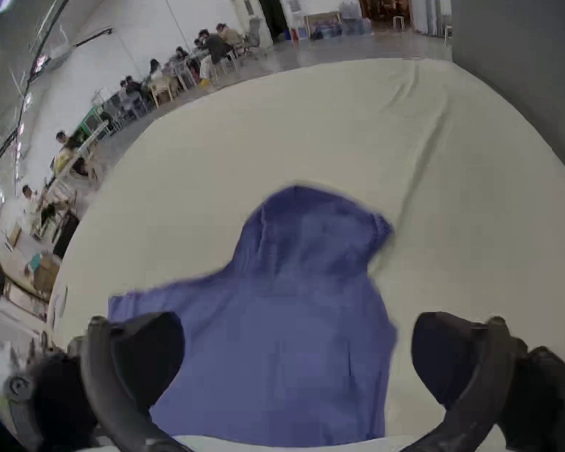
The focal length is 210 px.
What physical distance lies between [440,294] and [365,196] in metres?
0.194

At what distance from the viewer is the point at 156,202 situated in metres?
0.524

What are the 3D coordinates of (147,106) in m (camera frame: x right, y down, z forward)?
(-3.774, -3.184, 4.250)

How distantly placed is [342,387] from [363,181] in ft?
1.051

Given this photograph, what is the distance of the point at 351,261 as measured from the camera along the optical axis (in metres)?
0.265

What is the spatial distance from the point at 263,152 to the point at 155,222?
0.329 meters

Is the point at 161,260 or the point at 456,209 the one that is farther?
the point at 161,260

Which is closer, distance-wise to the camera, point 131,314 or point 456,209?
point 456,209

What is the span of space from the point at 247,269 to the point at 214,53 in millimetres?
4749

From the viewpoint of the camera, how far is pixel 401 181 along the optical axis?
315 mm

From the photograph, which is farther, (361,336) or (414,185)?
(414,185)

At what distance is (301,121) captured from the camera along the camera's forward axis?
1.691ft

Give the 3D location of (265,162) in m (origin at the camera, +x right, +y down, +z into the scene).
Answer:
(-0.040, -0.145, 0.456)

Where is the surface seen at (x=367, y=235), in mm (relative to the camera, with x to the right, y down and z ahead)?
(118, 15, 273)

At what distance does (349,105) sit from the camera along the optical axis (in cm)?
50.3

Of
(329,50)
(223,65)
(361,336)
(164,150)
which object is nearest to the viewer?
(361,336)

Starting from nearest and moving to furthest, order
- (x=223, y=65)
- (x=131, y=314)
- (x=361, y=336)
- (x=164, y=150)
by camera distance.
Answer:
(x=361, y=336) < (x=131, y=314) < (x=164, y=150) < (x=223, y=65)

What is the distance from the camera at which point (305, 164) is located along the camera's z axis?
0.411 meters

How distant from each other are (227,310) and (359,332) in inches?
7.43

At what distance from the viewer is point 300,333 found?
0.241 meters

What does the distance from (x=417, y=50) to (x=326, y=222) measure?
165.85 inches

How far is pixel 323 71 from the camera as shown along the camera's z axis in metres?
0.735

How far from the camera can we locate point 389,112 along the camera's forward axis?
434 mm
